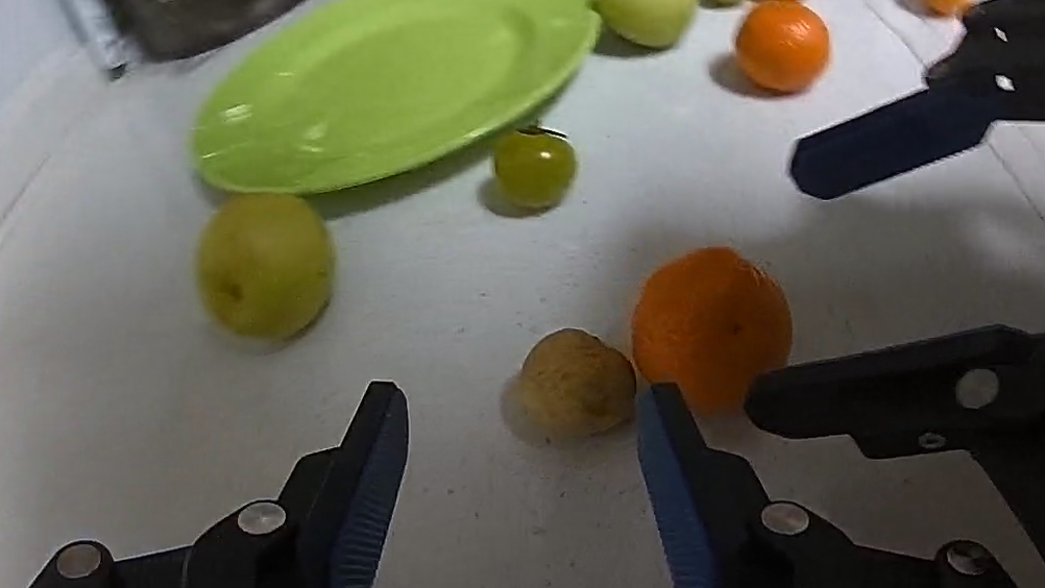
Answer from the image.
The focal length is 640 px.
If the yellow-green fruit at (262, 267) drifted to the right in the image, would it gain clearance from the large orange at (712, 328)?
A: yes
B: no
B: no
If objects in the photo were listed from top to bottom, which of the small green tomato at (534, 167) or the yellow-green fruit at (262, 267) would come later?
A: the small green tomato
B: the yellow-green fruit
B: the yellow-green fruit
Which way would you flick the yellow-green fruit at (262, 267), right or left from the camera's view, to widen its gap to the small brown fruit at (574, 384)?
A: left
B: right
A: left
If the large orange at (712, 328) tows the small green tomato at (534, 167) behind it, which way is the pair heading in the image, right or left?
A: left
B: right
B: right
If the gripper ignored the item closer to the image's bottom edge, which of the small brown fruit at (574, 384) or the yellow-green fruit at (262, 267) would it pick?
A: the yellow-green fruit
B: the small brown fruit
A: the yellow-green fruit
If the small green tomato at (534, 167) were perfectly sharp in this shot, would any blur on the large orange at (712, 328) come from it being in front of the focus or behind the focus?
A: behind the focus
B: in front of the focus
B: in front of the focus
